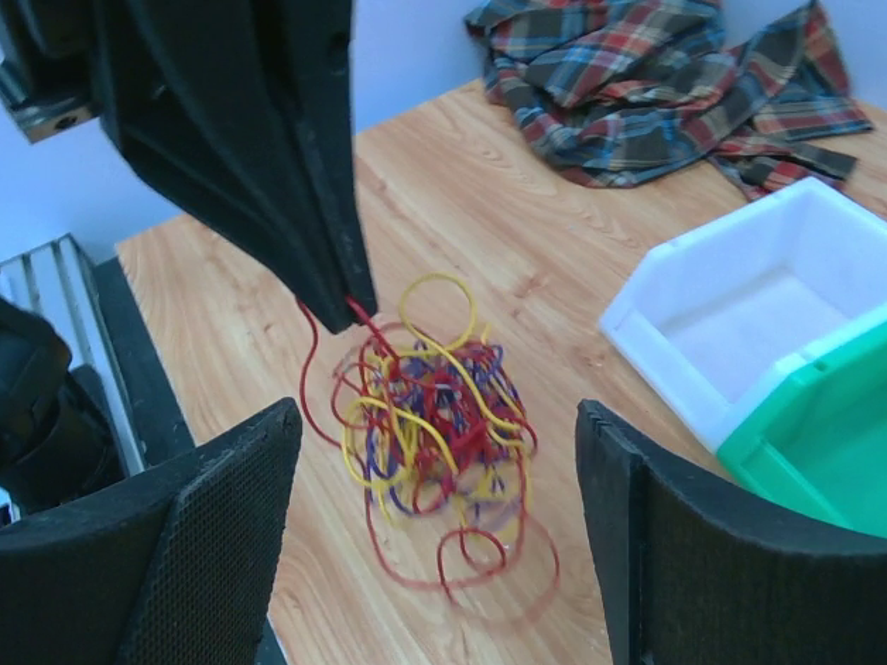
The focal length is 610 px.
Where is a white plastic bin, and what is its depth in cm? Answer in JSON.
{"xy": [757, 290], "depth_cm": 46.9}
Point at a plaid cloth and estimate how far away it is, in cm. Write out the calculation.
Pixel: (633, 99)
Opposite edges: (490, 99), (850, 99)
Span in pixels = 850 - 490 = 360 px
Real span ≈ 36.8 cm
Distance = focal length × real span / span in pixels = 610 × 36.8 / 360 = 62.4 cm
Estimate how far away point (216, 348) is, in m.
0.50
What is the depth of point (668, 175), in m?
0.57
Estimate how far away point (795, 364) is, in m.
0.33
